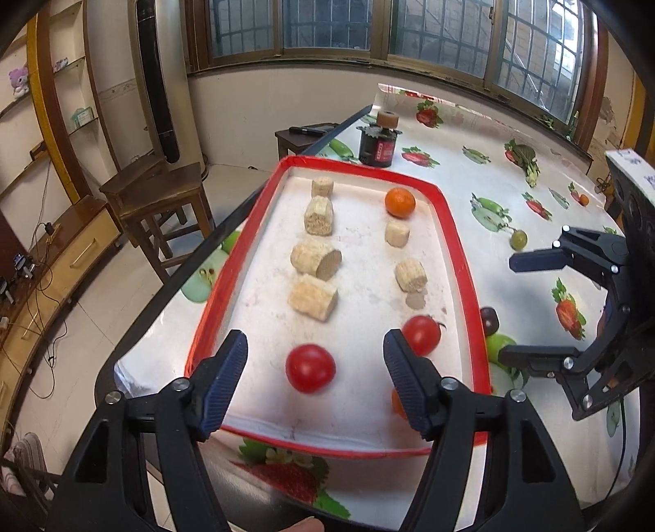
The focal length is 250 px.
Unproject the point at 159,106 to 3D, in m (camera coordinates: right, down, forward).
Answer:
(-1.026, -1.068, 1.172)

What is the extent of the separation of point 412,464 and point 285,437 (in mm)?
90

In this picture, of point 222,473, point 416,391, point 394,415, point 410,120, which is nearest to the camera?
point 416,391

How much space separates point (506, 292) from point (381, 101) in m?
0.577

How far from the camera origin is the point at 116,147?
124.2 cm

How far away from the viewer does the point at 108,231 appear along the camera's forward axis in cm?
115.9

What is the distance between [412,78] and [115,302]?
6.552ft

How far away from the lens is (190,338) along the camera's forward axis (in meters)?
0.175

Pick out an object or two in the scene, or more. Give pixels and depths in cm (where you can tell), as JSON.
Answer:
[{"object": "red-rimmed tray", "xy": [452, 242], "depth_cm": 24.0}, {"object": "red tomato", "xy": [310, 367], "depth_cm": 14.4}, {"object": "window", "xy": [442, 29]}]

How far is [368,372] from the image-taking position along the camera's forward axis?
170 mm

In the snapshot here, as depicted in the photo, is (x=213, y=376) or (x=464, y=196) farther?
(x=464, y=196)

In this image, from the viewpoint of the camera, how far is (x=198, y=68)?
1.295 meters

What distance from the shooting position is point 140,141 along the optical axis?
1436 mm

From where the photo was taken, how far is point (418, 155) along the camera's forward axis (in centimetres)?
42.3

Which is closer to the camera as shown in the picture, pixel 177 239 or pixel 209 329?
pixel 209 329

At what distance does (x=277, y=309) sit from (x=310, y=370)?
6.7 cm

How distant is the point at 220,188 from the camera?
1716 millimetres

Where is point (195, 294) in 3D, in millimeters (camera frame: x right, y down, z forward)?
(-102, 22, 199)
